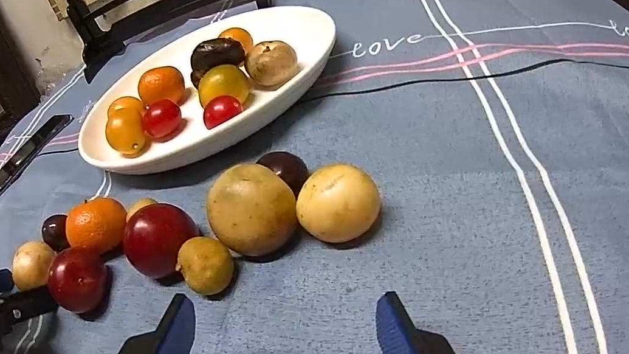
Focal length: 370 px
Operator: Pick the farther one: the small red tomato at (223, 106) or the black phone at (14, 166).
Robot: the black phone
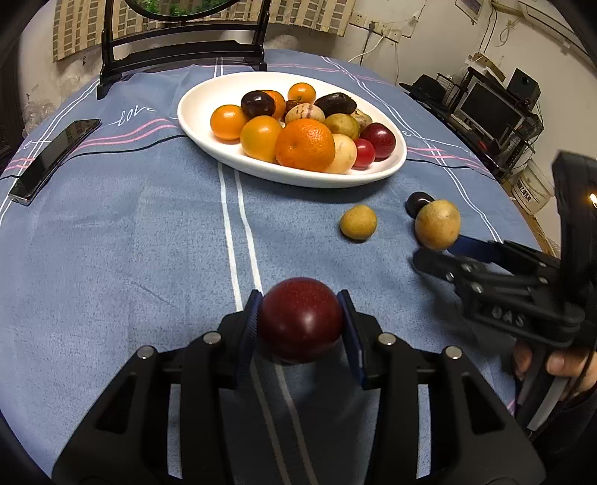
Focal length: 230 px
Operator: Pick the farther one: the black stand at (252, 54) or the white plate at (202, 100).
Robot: the black stand
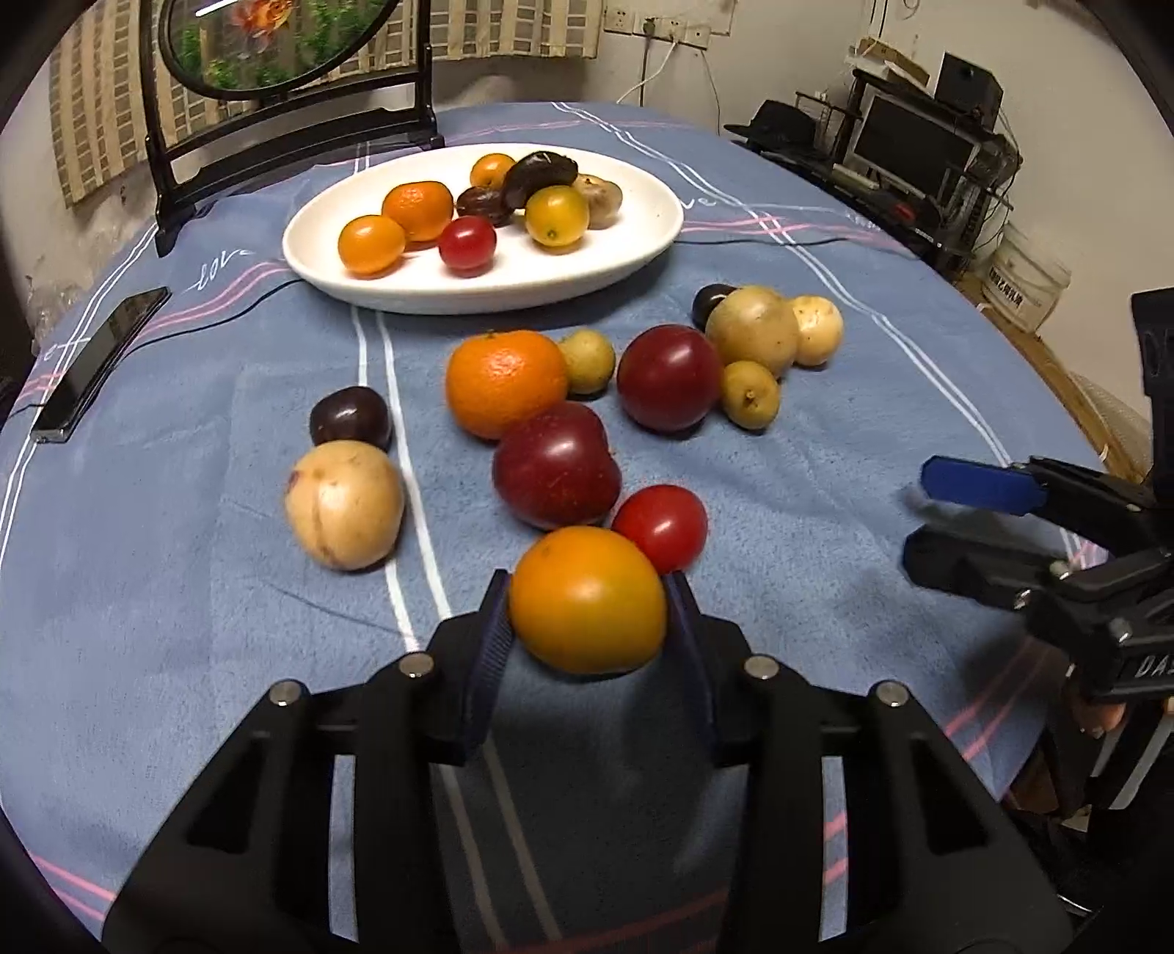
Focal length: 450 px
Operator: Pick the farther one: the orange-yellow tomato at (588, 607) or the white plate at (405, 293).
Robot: the white plate
